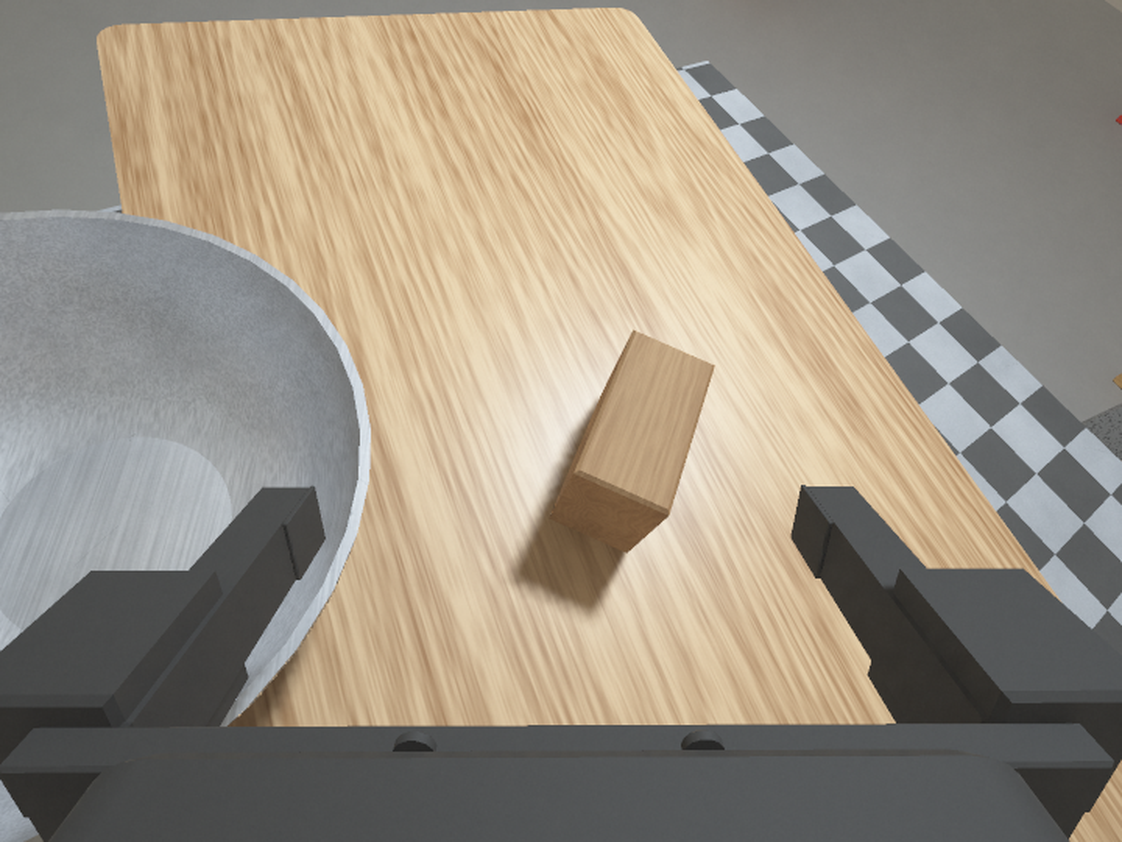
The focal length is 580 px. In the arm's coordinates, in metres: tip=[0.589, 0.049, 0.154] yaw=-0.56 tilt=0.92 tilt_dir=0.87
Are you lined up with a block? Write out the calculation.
Block: pixel (635, 445)
Spot straight below the gripper: (511, 593)
Offset right in the picture ≈ 0.036 m
Offset up in the picture ≈ 0.041 m
Picture right, in the arm's axes = (cos(yaw), sin(yaw)) = (cos(-0.56), sin(-0.56)) = (0.847, -0.531)
Picture up, in the arm's axes = (-sin(yaw), cos(yaw)) = (0.531, 0.847)
Move = offset right × picture right + offset up × picture up = 0.036 × (0.847, -0.531) + 0.041 × (0.531, 0.847) = (0.052, 0.016) m
Target = tip + move = (0.589, 0.049) + (0.052, 0.016) = (0.641, 0.065) m
Distance to move = √(0.052² + 0.016²) = 0.054 m
Lined up (within 0.02 m)? 0.054 ≥ 0.02, so no
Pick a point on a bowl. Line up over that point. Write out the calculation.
Bowl: pixel (162, 417)
Spot straight below the gripper: (511, 593)
Offset right in the picture ≈ -0.133 m
Offset up in the picture ≈ 0.060 m
Picture right, in the arm's axes = (cos(yaw), sin(yaw)) = (cos(-0.56), sin(-0.56)) = (0.847, -0.531)
Picture up, in the arm's axes = (-sin(yaw), cos(yaw)) = (0.531, 0.847)
Move = offset right × picture right + offset up × picture up = -0.133 × (0.847, -0.531) + 0.060 × (0.531, 0.847) = (-0.081, 0.121) m
Target = tip + move = (0.589, 0.049) + (-0.081, 0.121) = (0.508, 0.170) m
Distance to move = √((-0.081)² + 0.121²) = 0.146 m
Lined up before the move (within 0.02 m)? 0.146 ≥ 0.02, so no
